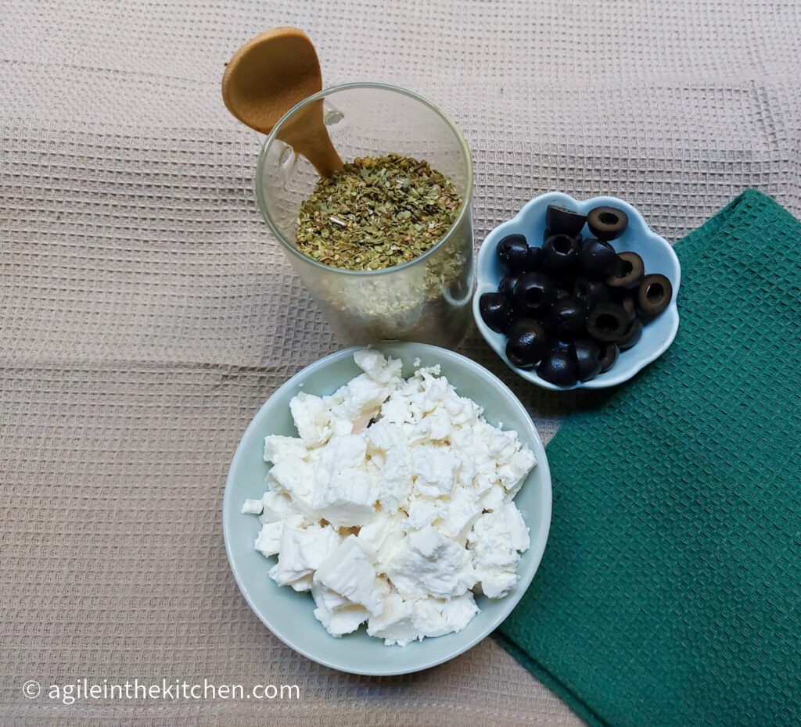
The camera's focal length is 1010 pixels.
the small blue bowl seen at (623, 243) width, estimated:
0.090 m
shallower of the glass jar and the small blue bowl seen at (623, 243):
the glass jar
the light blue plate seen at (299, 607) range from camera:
0.419 m
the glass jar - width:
0.079 m
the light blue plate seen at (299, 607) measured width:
0.139 m
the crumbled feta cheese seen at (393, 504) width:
0.119 m
